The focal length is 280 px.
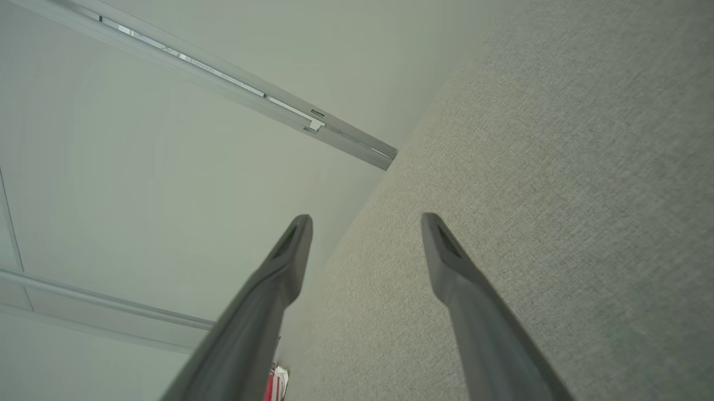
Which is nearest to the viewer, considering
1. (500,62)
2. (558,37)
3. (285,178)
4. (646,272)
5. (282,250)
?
(282,250)

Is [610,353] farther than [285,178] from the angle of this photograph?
No

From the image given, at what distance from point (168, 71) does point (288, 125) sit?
0.904 feet

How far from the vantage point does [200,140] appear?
664 millimetres

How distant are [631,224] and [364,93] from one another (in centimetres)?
57.7

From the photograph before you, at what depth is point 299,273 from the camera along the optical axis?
91 mm

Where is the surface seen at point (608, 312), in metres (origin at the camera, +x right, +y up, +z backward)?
(0.123, -0.056, -0.128)

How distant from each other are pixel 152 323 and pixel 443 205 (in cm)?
118.2

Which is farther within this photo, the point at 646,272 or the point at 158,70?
the point at 158,70

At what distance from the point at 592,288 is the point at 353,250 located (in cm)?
31.6

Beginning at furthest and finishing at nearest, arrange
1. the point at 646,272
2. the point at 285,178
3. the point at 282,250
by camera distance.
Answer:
the point at 285,178
the point at 646,272
the point at 282,250

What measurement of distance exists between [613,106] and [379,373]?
0.28m

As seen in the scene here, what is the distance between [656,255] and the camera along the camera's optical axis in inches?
4.72

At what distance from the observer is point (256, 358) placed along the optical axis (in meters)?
0.06

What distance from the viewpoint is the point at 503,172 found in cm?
21.4

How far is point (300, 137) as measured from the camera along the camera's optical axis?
2.233ft

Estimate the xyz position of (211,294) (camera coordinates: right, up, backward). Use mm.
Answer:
(-497, -334, -939)

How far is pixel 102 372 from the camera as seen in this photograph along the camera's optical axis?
96.2 centimetres

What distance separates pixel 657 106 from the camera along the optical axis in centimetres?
13.8

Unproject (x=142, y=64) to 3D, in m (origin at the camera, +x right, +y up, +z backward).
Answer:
(-0.456, 0.287, -0.571)

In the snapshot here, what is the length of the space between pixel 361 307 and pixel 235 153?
53.1cm

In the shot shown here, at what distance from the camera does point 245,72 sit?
0.58 metres

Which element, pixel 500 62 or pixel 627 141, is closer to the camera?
pixel 627 141
